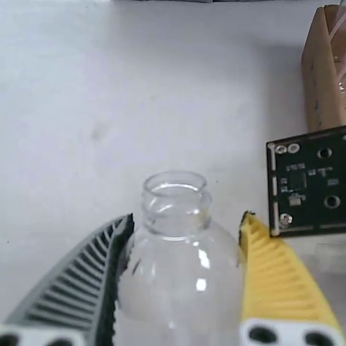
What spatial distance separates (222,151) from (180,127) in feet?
0.139

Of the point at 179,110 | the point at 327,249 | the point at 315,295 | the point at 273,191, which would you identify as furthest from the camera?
the point at 179,110

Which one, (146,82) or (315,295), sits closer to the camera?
(315,295)

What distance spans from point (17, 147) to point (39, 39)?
0.161 metres

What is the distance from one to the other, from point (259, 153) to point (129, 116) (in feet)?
0.377

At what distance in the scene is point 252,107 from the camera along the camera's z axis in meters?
0.283

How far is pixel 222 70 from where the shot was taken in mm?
315

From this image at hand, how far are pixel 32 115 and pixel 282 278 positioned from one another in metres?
0.266

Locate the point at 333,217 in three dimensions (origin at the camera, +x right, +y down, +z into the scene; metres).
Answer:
(0.054, 0.015, 0.110)

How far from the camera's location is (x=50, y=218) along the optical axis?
0.756ft

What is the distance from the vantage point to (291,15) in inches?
14.39

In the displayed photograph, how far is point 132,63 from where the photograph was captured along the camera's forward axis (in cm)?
32.9

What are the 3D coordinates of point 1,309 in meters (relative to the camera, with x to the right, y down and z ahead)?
(-0.102, 0.082, 0.194)

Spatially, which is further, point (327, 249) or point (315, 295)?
point (327, 249)

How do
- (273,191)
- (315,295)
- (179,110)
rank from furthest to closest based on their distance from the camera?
(179,110) > (273,191) > (315,295)

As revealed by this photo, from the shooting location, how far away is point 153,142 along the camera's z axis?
26.4 cm

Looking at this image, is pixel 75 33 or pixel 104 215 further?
pixel 75 33

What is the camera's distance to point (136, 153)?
0.849ft

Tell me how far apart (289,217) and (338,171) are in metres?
0.024

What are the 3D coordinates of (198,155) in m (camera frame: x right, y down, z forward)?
(0.020, -0.013, 0.253)

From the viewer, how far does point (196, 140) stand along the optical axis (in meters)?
0.264

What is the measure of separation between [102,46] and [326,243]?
0.287 m

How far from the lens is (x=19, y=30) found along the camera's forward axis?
38.0 cm
